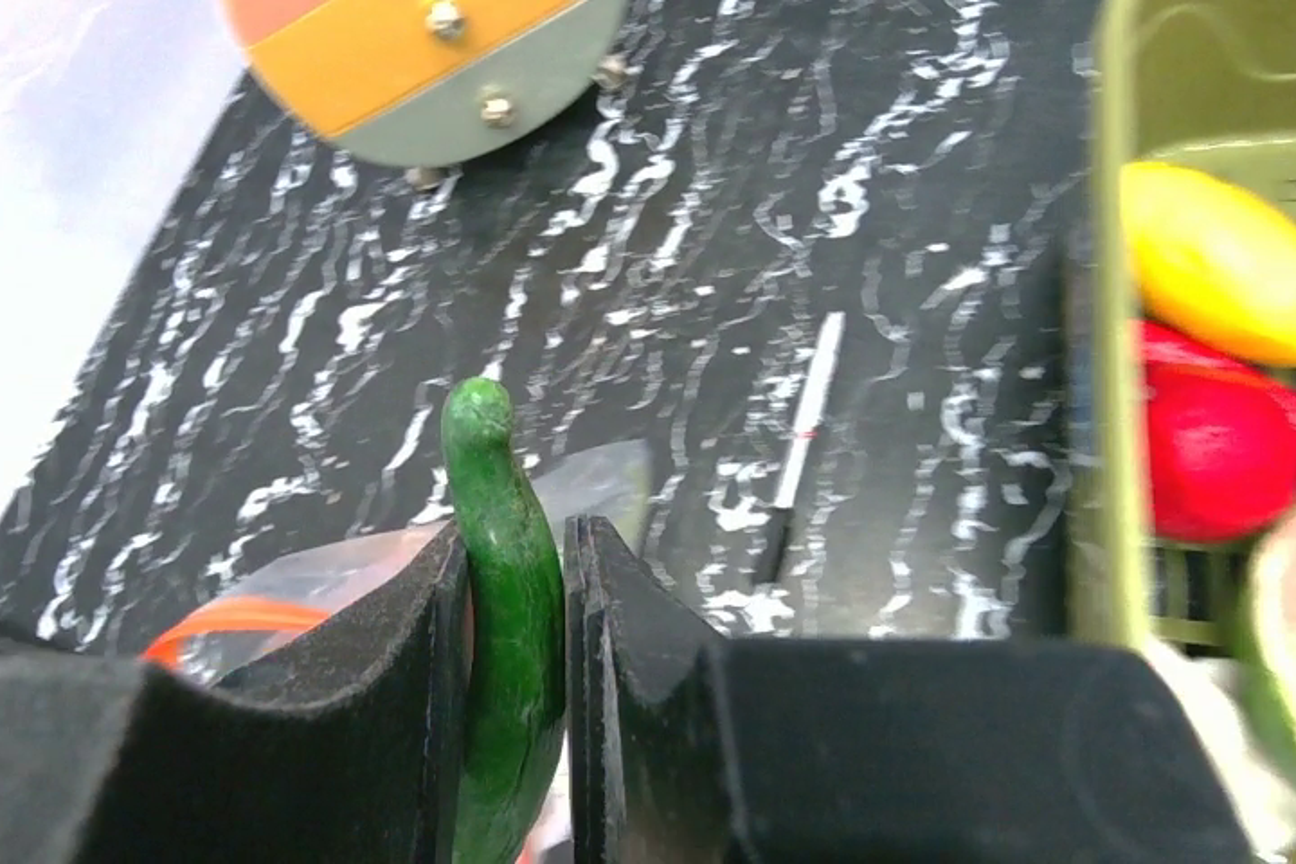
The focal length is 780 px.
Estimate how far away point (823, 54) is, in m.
0.51
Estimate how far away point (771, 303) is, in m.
0.47
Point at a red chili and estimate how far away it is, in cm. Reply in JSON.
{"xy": [1172, 350], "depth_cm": 34.4}
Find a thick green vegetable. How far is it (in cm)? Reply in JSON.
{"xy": [515, 710], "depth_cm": 12.5}
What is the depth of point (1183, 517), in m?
0.30
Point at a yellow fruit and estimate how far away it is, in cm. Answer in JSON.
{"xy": [1230, 265], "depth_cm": 32.5}
